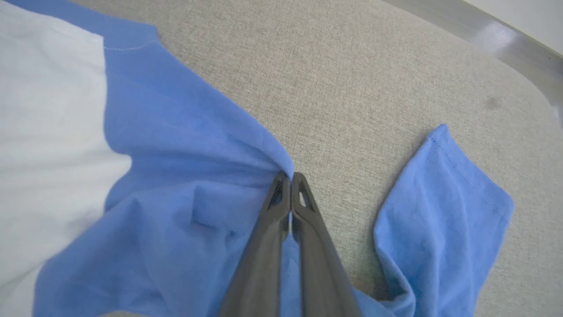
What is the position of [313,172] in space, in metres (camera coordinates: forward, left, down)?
(0.139, -0.021, 0.009)

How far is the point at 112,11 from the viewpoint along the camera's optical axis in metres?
0.142

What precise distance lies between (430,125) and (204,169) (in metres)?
0.175

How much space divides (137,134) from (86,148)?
0.083ft

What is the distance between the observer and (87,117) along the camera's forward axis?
4.42 inches

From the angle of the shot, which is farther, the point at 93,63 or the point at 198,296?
the point at 93,63

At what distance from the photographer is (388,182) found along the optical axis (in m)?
0.150

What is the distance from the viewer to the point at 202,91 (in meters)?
0.125

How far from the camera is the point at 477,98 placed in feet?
0.659

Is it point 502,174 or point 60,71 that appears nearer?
point 60,71

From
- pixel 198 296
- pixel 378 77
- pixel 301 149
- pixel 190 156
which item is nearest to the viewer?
pixel 198 296

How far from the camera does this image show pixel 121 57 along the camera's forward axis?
127 mm

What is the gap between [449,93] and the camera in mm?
192

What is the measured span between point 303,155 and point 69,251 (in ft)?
0.411

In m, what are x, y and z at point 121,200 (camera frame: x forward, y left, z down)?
(0.105, 0.078, 0.021)

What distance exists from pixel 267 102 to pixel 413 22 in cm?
19.1

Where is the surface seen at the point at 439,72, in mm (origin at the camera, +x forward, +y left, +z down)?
(198, -147, -79)

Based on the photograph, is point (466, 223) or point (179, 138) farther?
point (466, 223)

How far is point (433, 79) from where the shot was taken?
193 millimetres

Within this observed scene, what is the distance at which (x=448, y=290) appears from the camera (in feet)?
0.426

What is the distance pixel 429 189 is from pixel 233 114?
141 mm

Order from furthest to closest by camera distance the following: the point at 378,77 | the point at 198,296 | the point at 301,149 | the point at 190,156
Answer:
the point at 378,77
the point at 301,149
the point at 190,156
the point at 198,296

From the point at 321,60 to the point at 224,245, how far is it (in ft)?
0.479
